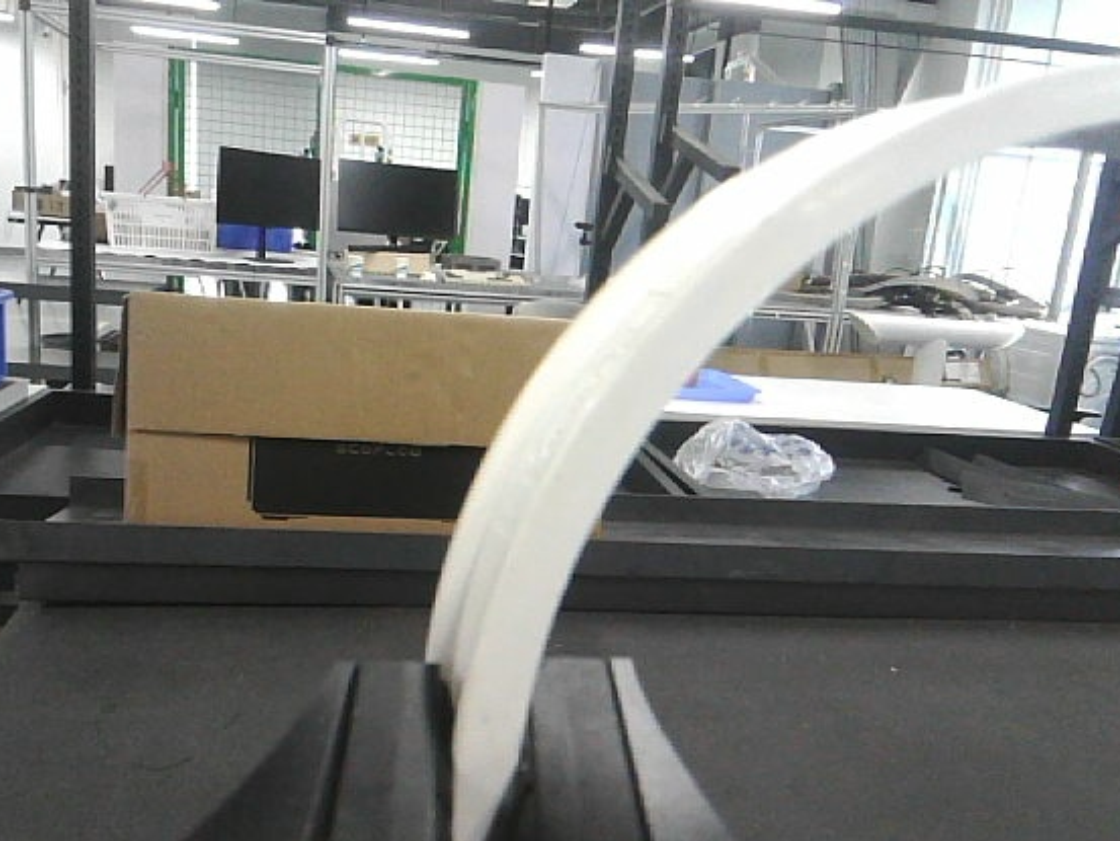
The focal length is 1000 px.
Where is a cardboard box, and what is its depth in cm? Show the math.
Location: (331, 416)
Edge pixels: (332, 528), (346, 307)
Size in the image = √((346 − 332)² + (528 − 307)²) = 221 px
True size ≈ 20.7 cm
Distance from the camera = focal length × true size / size in the image = 1000 × 20.7 / 221 = 93.7 cm
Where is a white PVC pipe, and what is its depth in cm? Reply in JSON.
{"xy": [655, 323], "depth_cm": 8.7}
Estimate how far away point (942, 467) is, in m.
1.931
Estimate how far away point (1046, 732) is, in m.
0.836
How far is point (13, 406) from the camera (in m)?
1.544
